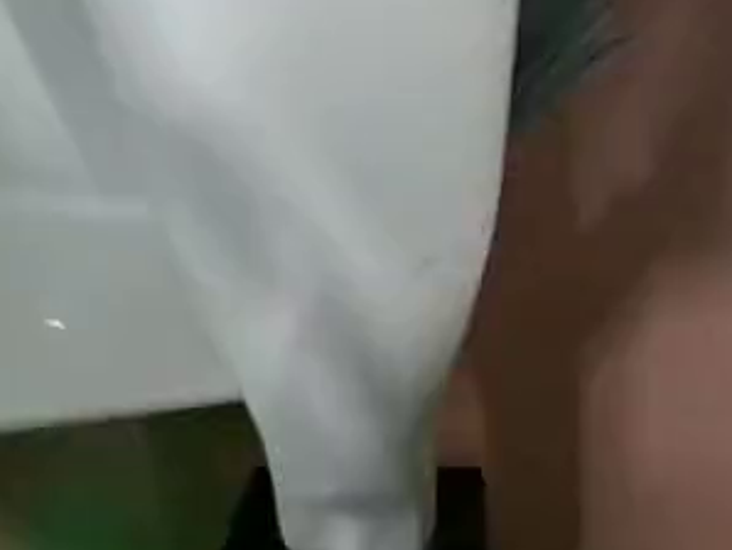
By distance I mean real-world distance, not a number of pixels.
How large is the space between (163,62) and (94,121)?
30 mm

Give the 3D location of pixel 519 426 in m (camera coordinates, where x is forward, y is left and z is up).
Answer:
(0.187, -0.030, -0.029)

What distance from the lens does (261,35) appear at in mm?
128

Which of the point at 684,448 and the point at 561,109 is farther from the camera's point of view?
the point at 684,448

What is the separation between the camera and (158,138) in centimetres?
15.4

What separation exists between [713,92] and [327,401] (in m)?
0.070

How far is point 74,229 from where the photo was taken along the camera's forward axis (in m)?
0.185

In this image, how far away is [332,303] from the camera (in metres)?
0.132

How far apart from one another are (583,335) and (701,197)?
0.035m

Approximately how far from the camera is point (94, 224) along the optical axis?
184 mm

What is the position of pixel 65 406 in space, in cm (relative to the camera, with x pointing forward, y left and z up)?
(17.3, 5.2, -2.3)

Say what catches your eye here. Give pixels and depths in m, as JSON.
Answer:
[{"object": "brush", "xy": [352, 72], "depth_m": 0.128}]

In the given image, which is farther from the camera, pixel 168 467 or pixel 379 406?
pixel 168 467

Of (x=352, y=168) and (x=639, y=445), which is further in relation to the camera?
(x=639, y=445)

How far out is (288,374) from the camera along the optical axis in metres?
0.130

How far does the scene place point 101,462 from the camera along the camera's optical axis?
0.730 ft

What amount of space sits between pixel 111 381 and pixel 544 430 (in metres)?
0.081

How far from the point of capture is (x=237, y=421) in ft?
0.666
